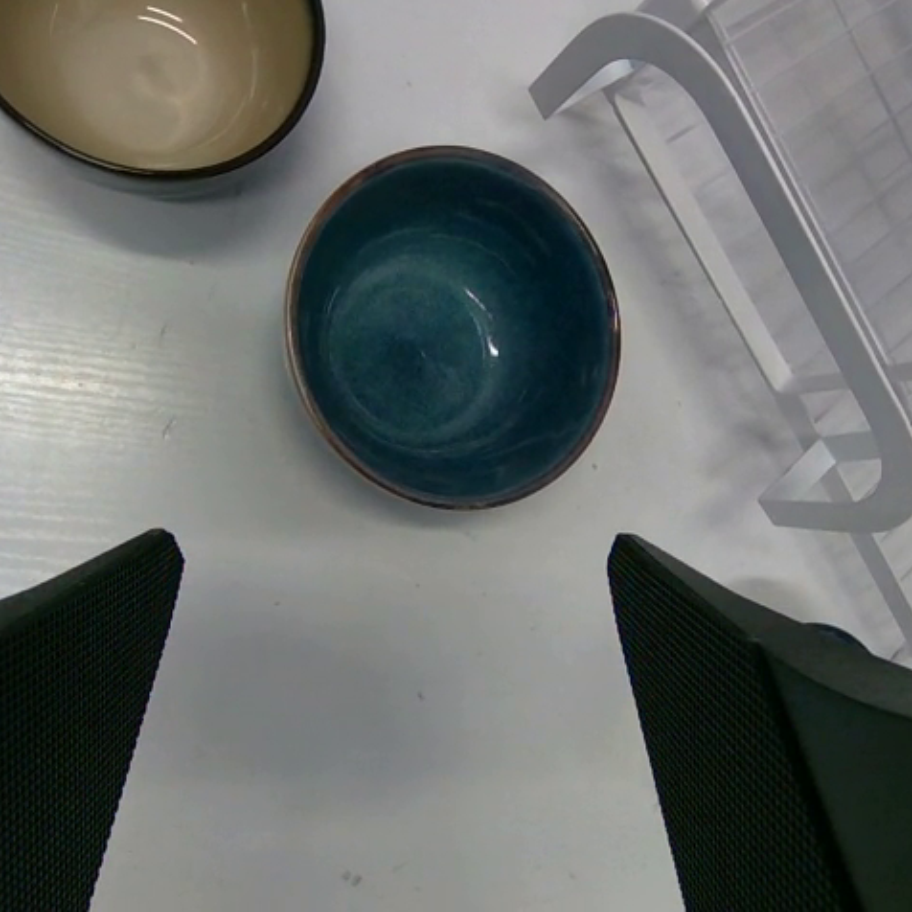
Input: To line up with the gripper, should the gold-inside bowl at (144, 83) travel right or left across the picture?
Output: right
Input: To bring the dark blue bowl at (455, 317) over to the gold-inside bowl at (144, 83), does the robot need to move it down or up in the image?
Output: up
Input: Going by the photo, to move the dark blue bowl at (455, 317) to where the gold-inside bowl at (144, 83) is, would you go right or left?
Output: left
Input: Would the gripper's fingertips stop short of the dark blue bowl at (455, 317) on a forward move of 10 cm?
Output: yep
